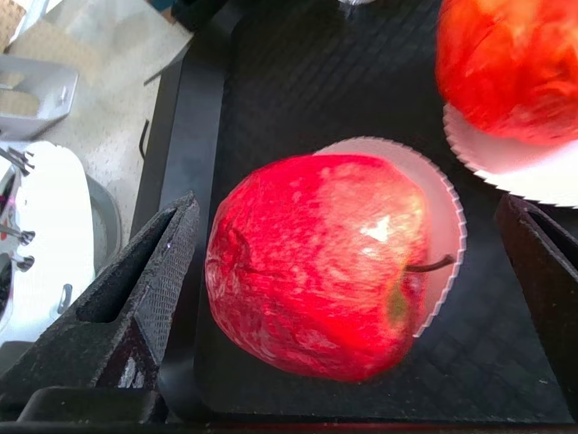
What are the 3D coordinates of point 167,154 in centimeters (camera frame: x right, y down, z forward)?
(-7.9, -4.1, 26.0)

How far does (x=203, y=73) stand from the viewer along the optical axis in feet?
0.97

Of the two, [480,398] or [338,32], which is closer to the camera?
[480,398]

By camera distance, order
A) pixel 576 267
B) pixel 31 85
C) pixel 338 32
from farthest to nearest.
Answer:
pixel 31 85, pixel 338 32, pixel 576 267

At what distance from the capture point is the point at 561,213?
141 millimetres

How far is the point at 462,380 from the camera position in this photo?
142 mm

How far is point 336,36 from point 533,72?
0.16 metres

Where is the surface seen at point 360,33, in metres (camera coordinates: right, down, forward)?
(0.044, -0.113, 0.237)

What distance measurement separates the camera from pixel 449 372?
14.6cm

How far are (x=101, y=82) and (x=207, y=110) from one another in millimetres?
234

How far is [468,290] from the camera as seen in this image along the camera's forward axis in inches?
5.96

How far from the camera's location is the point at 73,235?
0.28m

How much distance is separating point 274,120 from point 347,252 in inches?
6.55

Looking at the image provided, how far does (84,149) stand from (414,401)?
397 mm

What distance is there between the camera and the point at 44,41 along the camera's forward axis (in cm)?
63.2

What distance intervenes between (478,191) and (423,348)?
0.07 meters

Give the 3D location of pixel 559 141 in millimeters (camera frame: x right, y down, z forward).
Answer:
(99, -28, 135)

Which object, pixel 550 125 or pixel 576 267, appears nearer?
pixel 576 267

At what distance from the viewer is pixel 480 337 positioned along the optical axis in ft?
0.47

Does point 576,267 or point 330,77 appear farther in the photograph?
point 330,77

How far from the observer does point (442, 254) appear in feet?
0.48

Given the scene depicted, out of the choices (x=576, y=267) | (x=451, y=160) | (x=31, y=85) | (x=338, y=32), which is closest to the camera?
(x=576, y=267)

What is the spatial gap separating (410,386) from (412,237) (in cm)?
7.5
